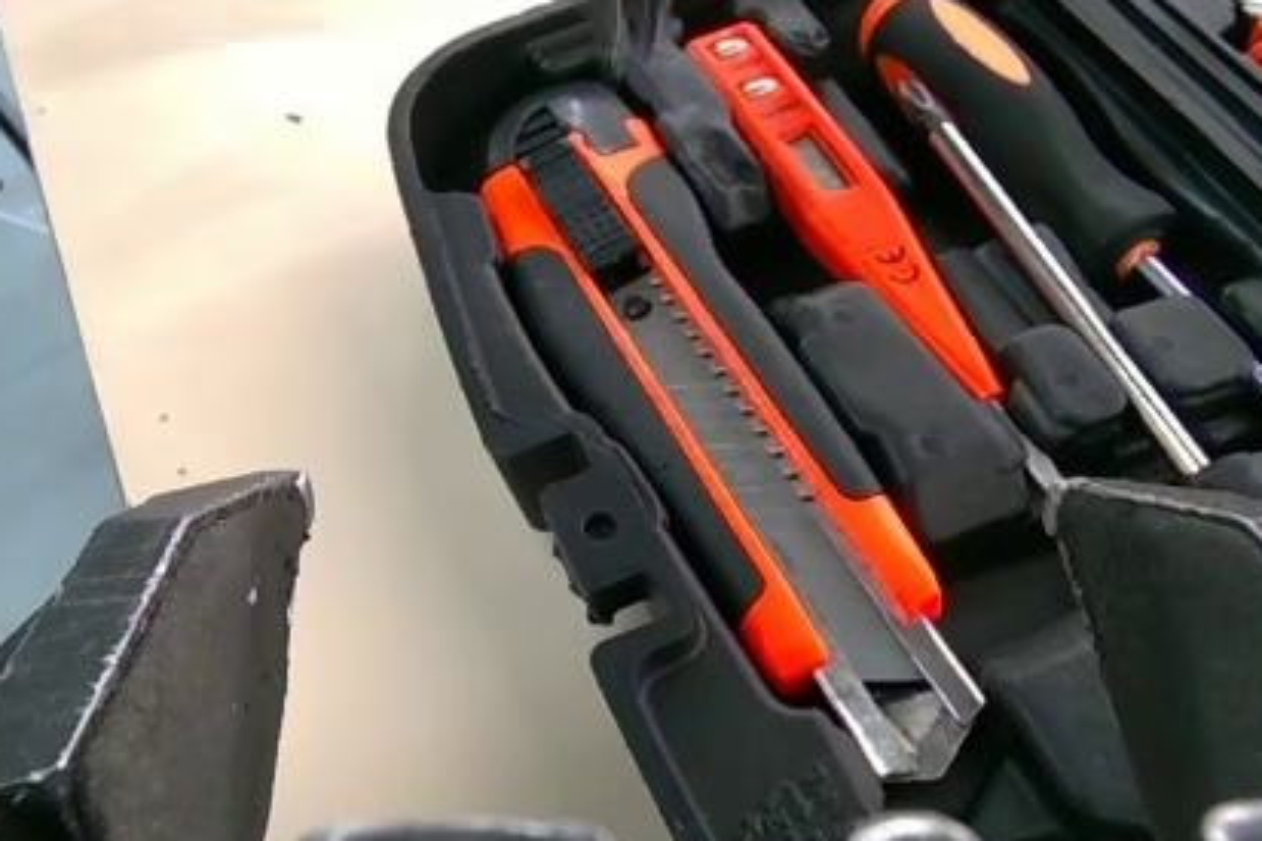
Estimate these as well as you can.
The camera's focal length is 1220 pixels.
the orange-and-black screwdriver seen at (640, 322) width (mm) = 31
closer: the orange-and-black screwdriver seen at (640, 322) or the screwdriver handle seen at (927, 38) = orange-and-black screwdriver
